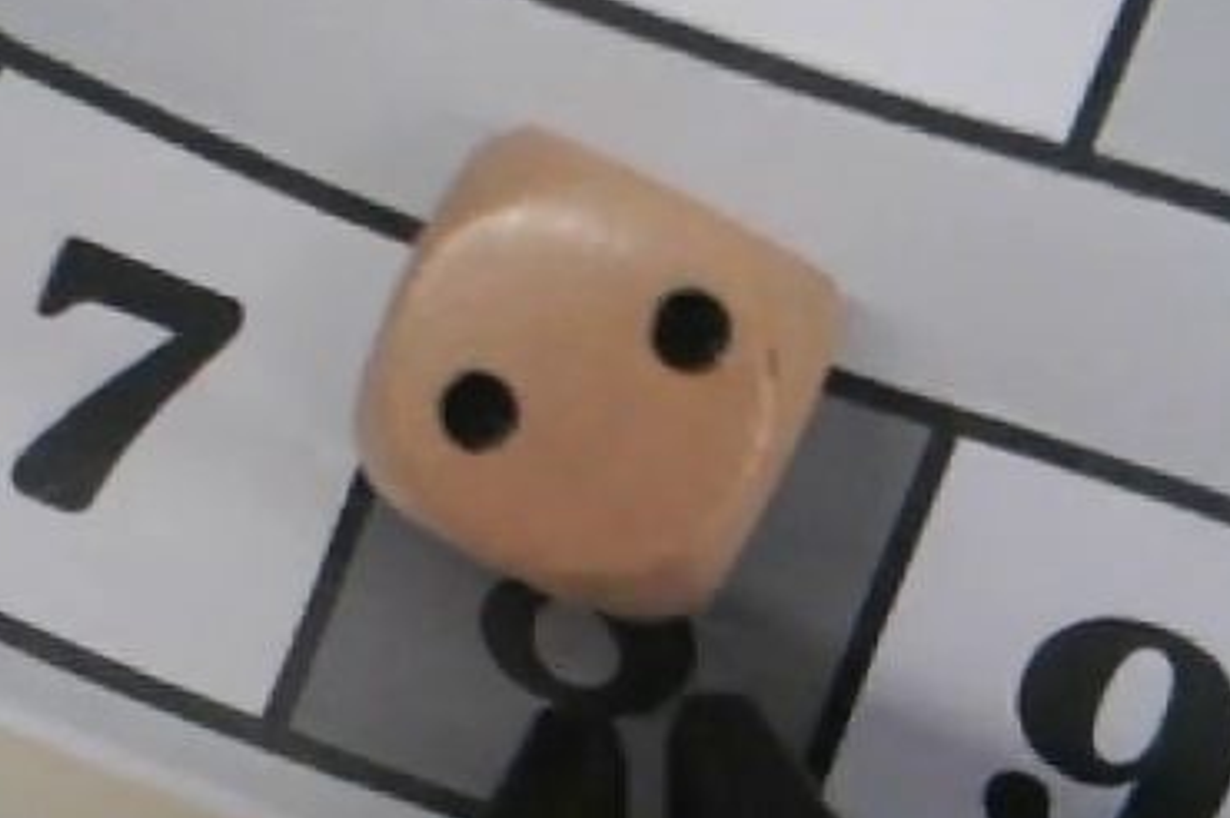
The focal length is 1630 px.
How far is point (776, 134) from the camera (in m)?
0.138
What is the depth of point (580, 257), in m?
0.113
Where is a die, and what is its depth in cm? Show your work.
Position in the image: (600, 360)
Endpoints: (401, 286), (779, 475)
Size in pixels = √((779 − 401)² + (475 − 286)²) = 423 px
Physical size ≈ 3.0 cm
Depth = focal length × physical size ÷ size in pixels = 1630 × 3.0 ÷ 423 = 11.6 cm
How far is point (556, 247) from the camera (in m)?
0.113
